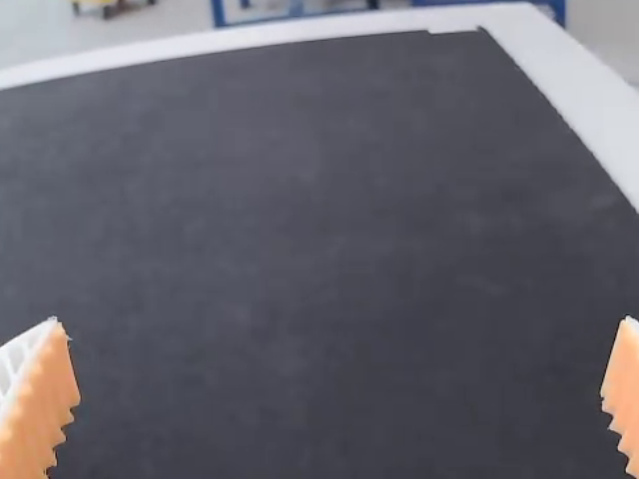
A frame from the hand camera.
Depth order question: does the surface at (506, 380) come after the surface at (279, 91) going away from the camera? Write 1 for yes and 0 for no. 0
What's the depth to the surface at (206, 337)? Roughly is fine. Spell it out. forty-three centimetres
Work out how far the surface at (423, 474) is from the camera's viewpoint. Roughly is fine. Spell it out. thirty-two centimetres
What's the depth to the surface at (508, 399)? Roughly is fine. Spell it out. thirty-six centimetres
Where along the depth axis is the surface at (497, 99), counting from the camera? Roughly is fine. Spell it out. seventy-one centimetres
